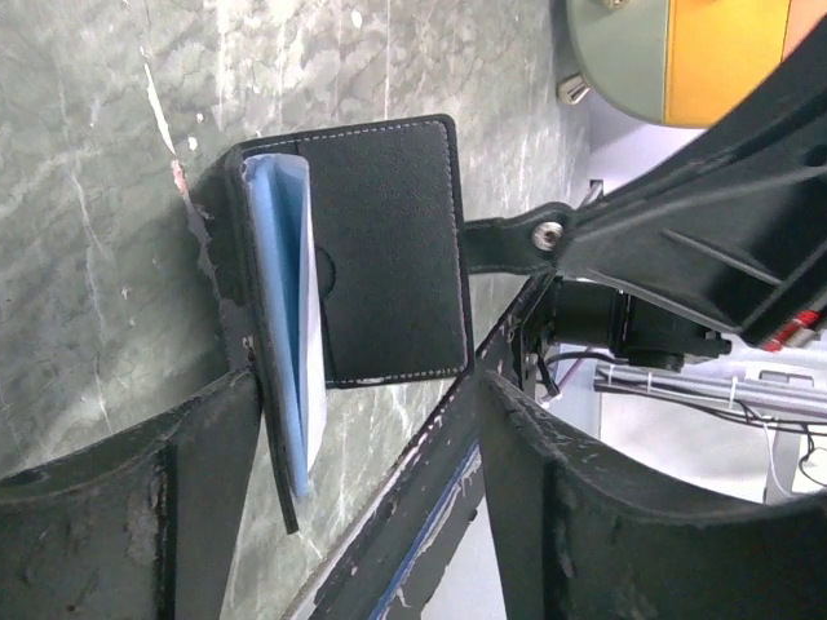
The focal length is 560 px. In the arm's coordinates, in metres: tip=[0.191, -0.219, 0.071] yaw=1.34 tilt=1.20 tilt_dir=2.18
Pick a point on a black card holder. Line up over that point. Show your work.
Black card holder: pixel (384, 164)
Spot straight below the gripper: (190, 351)
Offset right in the picture ≈ 0.029 m
Offset up in the picture ≈ 0.060 m
Picture right, in the arm's axes = (cos(yaw), sin(yaw)) = (cos(1.34), sin(1.34)) = (0.229, 0.973)
Picture up, in the arm's axes = (-sin(yaw), cos(yaw)) = (-0.973, 0.229)
Move = offset right · picture right + offset up · picture up = 0.029 · (0.229, 0.973) + 0.060 · (-0.973, 0.229) = (-0.052, 0.042) m
Target = tip + move = (0.191, -0.219) + (-0.052, 0.042) = (0.139, -0.177) m
Distance to move = √((-0.052)² + 0.042²) = 0.067 m
Lined up to begin with (within 0.02 m)? 0.067 ≥ 0.02, so no
